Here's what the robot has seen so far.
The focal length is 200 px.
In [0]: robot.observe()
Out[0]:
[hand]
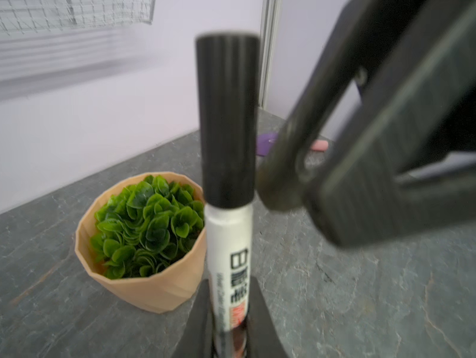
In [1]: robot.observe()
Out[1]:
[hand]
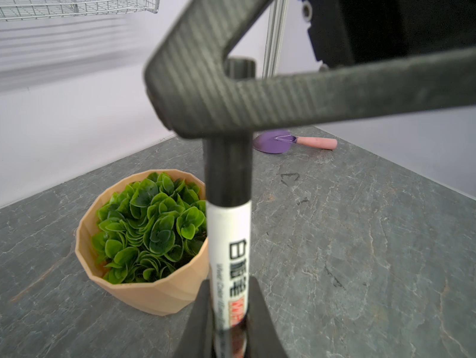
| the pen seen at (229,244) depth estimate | 6 centimeters |
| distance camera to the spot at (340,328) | 26 centimeters |
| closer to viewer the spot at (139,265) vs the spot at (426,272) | the spot at (139,265) |
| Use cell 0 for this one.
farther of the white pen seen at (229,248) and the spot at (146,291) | the spot at (146,291) |
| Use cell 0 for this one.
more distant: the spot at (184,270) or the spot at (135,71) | the spot at (135,71) |
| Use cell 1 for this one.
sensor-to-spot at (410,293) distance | 29 centimeters |
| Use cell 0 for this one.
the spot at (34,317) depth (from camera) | 24 centimeters |
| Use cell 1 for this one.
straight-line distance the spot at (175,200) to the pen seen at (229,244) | 18 centimeters |
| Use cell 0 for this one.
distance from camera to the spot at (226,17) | 54 centimeters |
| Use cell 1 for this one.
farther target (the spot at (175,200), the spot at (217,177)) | the spot at (175,200) |
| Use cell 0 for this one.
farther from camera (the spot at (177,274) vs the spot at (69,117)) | the spot at (69,117) |
